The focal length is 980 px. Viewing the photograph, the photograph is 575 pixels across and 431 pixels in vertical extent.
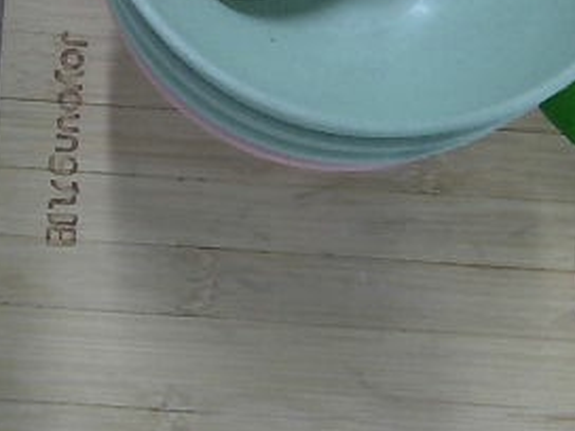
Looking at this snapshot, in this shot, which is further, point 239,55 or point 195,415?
point 195,415

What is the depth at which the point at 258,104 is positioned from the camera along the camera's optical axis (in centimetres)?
20.9

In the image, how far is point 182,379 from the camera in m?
0.318

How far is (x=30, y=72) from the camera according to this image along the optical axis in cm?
31.1

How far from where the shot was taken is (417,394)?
0.328 metres

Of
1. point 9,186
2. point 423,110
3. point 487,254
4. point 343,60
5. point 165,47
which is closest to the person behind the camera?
point 165,47

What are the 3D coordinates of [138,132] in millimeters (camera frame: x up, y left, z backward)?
(27, 48, -316)

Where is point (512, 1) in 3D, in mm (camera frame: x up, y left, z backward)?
(55, -57, -257)

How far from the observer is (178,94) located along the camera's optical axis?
24.1 centimetres

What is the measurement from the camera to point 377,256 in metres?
0.326

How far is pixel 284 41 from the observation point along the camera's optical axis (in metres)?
0.261

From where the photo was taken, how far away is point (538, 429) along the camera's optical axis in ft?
1.093

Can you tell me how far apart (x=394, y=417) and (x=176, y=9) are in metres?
0.157

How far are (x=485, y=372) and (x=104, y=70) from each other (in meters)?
0.158

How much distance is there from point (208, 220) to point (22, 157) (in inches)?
2.53

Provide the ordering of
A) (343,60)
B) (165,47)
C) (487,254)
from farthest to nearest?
1. (487,254)
2. (343,60)
3. (165,47)

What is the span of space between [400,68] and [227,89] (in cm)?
6.3

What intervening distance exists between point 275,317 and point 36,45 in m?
0.119

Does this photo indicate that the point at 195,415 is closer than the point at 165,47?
No

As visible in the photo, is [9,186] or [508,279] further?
[508,279]

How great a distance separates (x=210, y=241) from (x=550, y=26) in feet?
0.423

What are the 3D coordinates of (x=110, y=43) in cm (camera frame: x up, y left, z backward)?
(5.7, 5.8, -31.4)

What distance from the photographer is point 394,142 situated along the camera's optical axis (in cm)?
22.6
